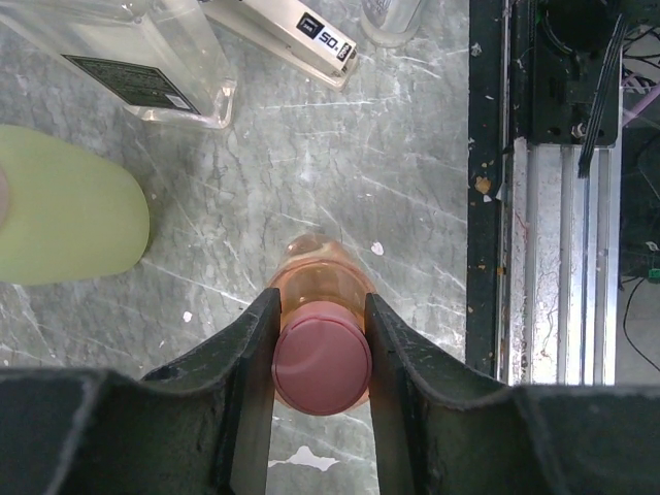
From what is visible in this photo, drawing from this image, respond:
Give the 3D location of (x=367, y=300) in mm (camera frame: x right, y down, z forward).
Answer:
(13, 17, 135)

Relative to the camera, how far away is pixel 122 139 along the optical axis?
12.44 inches

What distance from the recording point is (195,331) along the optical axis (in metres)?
0.319

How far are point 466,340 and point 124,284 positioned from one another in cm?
27.8

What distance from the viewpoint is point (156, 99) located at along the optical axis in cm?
25.8

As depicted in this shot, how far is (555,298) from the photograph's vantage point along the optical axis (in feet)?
1.074

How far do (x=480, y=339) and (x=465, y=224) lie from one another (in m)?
0.097

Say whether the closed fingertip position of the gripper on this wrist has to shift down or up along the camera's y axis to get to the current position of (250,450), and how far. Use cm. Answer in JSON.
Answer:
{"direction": "down", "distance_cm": 2.6}

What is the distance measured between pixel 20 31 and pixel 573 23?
345mm

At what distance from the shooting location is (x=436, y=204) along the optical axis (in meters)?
0.324

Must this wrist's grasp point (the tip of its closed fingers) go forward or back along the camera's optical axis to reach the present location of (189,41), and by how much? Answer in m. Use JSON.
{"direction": "forward", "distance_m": 0.058}

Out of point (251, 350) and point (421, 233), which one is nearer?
point (251, 350)

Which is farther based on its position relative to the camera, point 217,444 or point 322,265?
point 322,265

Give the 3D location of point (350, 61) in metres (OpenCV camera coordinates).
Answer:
(0.016, -0.140, 0.297)

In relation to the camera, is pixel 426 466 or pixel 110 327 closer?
pixel 426 466

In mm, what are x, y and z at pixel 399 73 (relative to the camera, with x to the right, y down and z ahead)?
(57, -142, 323)

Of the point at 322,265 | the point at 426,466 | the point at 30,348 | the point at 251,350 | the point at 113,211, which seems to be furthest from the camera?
the point at 30,348

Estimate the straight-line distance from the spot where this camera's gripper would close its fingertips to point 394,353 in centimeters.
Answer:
6.0

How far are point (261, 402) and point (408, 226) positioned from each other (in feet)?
0.795

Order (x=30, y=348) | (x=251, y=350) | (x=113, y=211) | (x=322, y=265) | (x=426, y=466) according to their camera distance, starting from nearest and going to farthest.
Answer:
(x=426, y=466), (x=251, y=350), (x=322, y=265), (x=113, y=211), (x=30, y=348)

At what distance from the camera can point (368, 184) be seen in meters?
0.322

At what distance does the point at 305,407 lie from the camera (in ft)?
0.390

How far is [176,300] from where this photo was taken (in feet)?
1.044

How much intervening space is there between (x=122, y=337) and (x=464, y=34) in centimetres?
36.5

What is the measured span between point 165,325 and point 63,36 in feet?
0.682

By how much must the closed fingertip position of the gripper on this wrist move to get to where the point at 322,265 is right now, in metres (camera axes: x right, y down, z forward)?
(-0.004, -0.013, 0.009)

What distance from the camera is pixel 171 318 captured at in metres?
0.318
